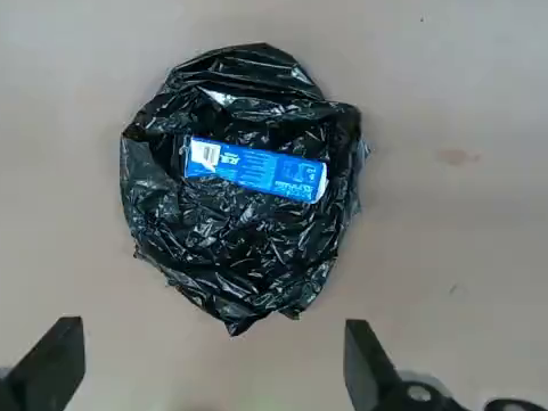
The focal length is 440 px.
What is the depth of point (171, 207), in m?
0.64
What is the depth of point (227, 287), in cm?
62.0
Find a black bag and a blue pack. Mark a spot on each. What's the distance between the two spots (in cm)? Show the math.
Black bag: pixel (246, 253), depth: about 65.7 cm
Blue pack: pixel (292, 177), depth: about 57.5 cm
Difference across the image: about 12.6 cm
Depth difference = 65.7 - 57.5 = 8.2 cm
Straight-line distance = sqrt(difference across the image^2 + depth difference^2) = sqrt(12.6^2 + 8.2^2) = 15.0 cm
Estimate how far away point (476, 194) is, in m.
0.64
